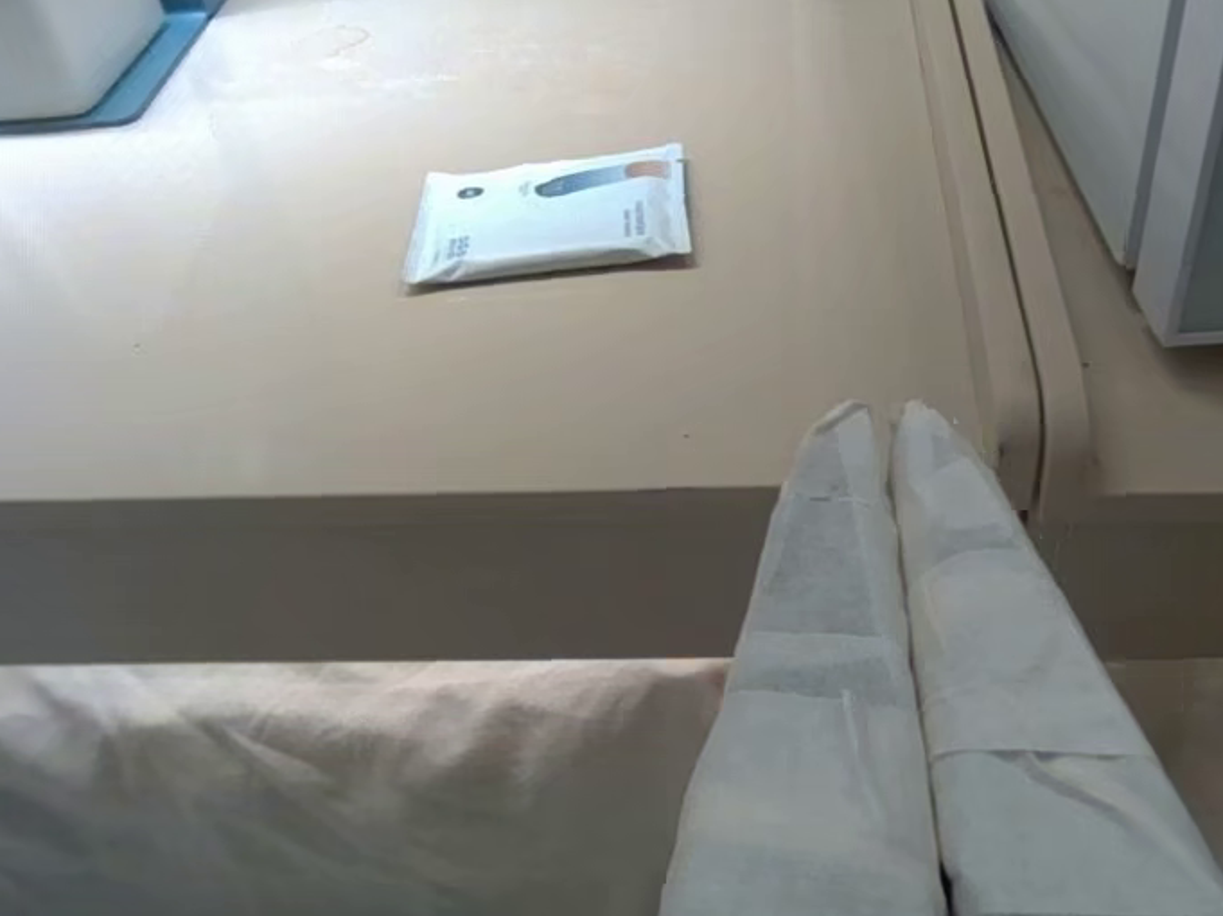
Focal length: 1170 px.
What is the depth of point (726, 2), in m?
0.722
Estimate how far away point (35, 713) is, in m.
0.762
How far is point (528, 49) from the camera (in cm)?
68.5
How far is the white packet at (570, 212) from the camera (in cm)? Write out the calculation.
True size: about 12.3 cm
Endpoints: (413, 232), (684, 199)
Apparent size = sqrt((684 - 413)^2 + (232 - 199)^2) = 273 px
Depth = focal length * true size / apparent size = 1170 * 12.3 / 273 = 52.7 cm
